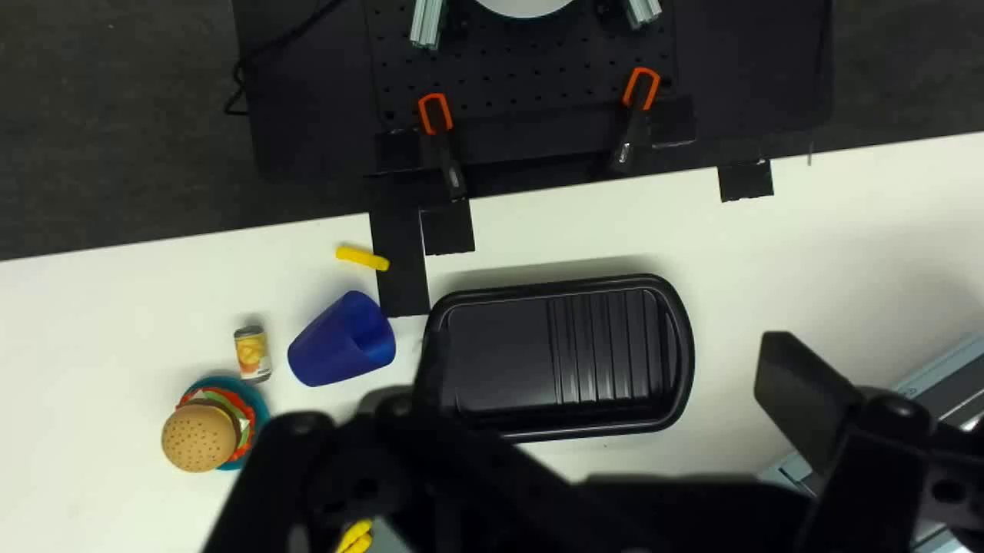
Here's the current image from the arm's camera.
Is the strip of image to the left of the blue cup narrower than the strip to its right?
Yes

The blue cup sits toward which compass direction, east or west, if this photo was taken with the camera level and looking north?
West

